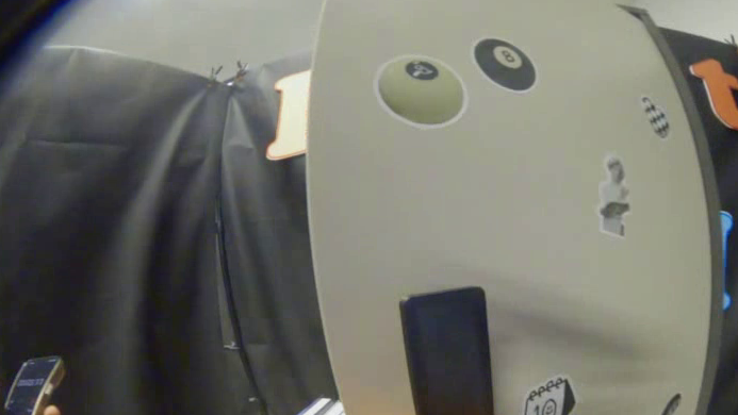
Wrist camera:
**Question:** Does pixel (293, 60) appear closer to the camera than pixel (731, 306) in this picture?
**Answer:** No.

**Question:** Let me know the depth of pixel (178, 305). Measure in centimeters. Leave out the unit.
**Answer:** 71.6

**Question:** Camera distance of pixel (190, 282) in centimeters? Leave out the unit.
**Answer:** 75.6

